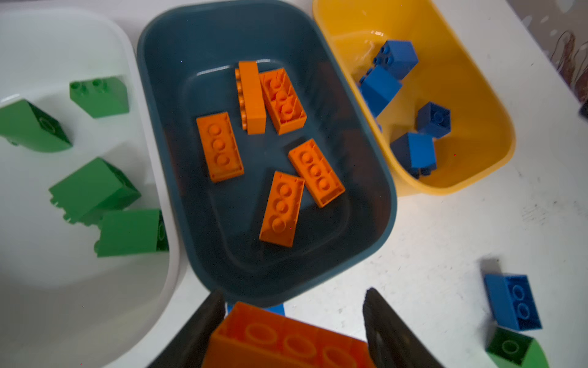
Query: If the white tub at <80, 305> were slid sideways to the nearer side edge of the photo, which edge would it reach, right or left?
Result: left
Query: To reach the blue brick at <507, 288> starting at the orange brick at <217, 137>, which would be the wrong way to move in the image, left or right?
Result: left
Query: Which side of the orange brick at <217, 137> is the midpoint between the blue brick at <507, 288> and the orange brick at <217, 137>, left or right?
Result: right
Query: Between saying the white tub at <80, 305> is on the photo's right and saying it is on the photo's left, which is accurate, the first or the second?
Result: the second
